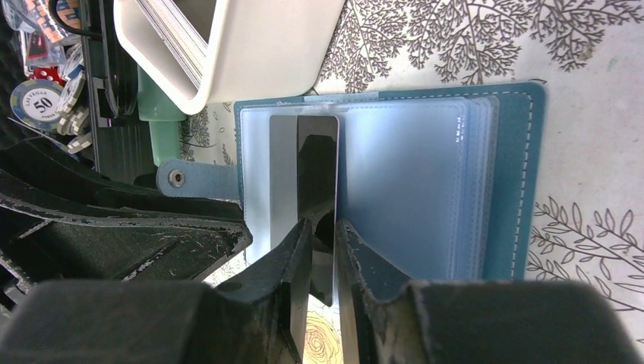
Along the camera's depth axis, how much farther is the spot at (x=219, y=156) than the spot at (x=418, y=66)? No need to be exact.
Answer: approx. 0.10 m
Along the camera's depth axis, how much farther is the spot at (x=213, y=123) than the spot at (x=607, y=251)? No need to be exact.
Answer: approx. 0.13 m
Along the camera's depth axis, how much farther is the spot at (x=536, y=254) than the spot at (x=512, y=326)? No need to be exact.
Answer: approx. 0.07 m
